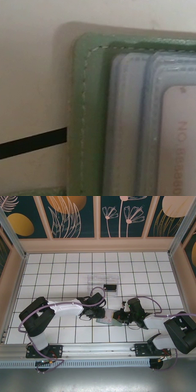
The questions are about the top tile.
[request] Let me know the depth of the surface at (x=54, y=142). Reply in plain English.
[reply] Seen from the camera, the surface at (x=54, y=142) lies at a depth of 8.8 cm.
[request] Compute the depth of the surface at (x=8, y=169) in camera coordinates. Reply in plain English.
[reply] Measured from the camera, the surface at (x=8, y=169) is 8.7 cm away.
[request] How far does the surface at (x=137, y=152) lie from the point of view of this shot? Reply in plain English.
[reply] The surface at (x=137, y=152) is at a depth of 8.5 cm.
